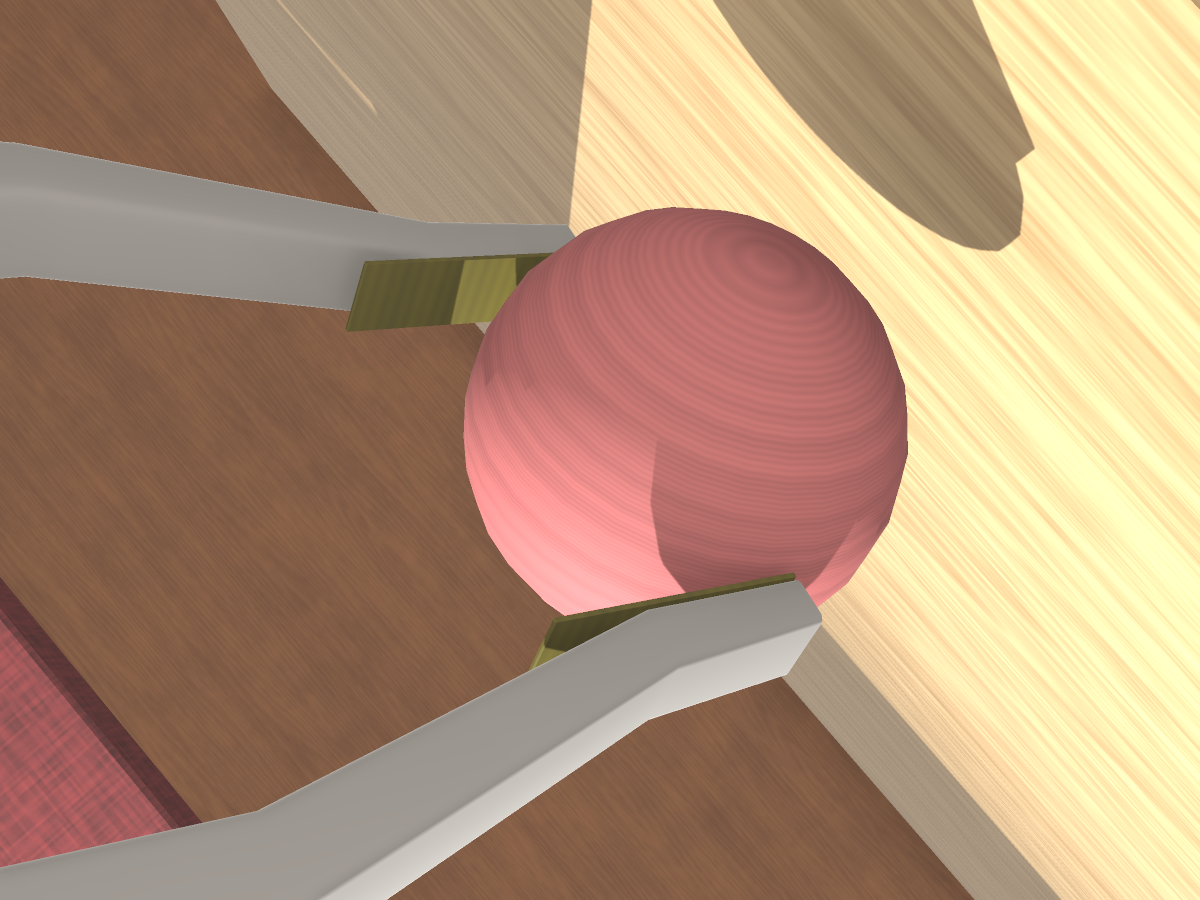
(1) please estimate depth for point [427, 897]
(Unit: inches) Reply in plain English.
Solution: From the viewpoint of this photo, point [427, 897] is 54.0 inches away.
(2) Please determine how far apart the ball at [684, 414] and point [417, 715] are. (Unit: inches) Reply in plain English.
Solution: The direct distance between the ball at [684, 414] and point [417, 715] works out to 48.2 inches.
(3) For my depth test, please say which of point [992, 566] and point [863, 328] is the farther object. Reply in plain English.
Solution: In terms of distance to the camera, between point [992, 566] and point [863, 328] the larger belongs to point [992, 566].
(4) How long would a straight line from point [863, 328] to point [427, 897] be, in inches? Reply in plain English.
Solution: The actual distance between point [863, 328] and point [427, 897] is close to 48.9 inches.
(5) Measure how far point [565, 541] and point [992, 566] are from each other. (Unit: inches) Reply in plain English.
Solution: A straight line from point [565, 541] to point [992, 566] would be 8.4 inches long.
